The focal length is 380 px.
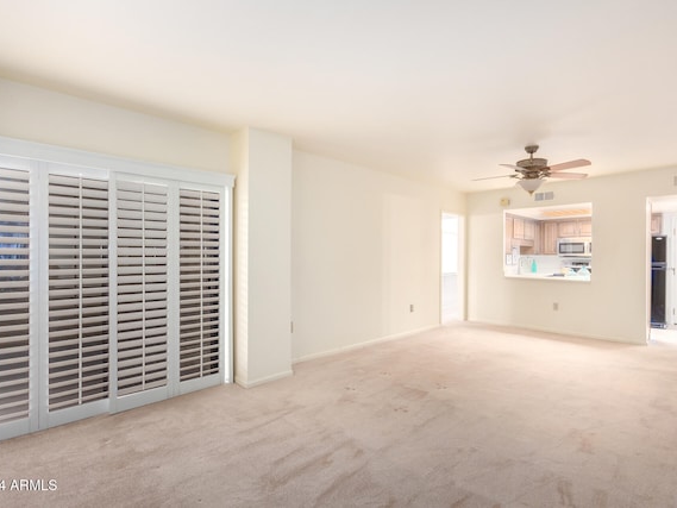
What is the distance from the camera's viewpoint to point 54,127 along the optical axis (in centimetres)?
290

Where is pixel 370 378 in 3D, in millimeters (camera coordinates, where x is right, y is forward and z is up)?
(331, 3808, -1262)

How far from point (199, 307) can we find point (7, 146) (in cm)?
179

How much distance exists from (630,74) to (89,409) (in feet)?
14.8

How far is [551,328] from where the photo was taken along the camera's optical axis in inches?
233

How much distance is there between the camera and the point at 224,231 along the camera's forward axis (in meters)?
3.74

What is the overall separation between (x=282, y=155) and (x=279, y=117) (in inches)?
22.8

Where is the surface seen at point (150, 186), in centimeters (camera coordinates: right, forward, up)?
(-158, 326, 57)

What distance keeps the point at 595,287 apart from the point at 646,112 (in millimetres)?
3271

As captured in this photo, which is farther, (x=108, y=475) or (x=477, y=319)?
(x=477, y=319)

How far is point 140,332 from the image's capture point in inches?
126

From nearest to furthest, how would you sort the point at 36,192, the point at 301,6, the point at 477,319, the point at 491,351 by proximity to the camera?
the point at 301,6 < the point at 36,192 < the point at 491,351 < the point at 477,319

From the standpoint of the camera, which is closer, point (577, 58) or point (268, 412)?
point (577, 58)

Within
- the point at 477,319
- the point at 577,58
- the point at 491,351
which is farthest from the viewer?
the point at 477,319

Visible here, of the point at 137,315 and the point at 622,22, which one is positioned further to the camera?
the point at 137,315

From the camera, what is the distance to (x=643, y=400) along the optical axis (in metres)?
3.19

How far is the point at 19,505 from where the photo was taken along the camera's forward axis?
200 centimetres

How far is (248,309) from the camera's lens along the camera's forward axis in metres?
3.64

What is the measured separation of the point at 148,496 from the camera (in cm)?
205

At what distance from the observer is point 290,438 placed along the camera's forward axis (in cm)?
264

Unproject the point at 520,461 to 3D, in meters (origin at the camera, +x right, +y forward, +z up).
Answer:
(1.14, 2.31, -1.29)

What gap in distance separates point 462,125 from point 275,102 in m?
1.67

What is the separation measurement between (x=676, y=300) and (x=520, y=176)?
4425 millimetres
